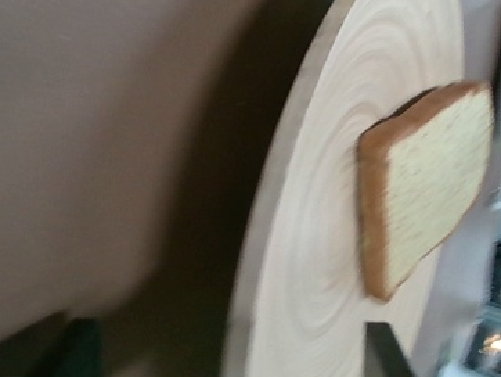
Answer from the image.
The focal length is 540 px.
> Determine the axial distance between the fingertips and the bread located at <422, 158>. (in cm) Number only.
11.9
> My fingers vs the bread located at <422, 158>: how far apart, left to right (cm)?
9.2 right
> In the wrist-mounted camera's picture, how far above or below the tool's aim does the bread located at <422, 158> appear (cm)?
4.0 up
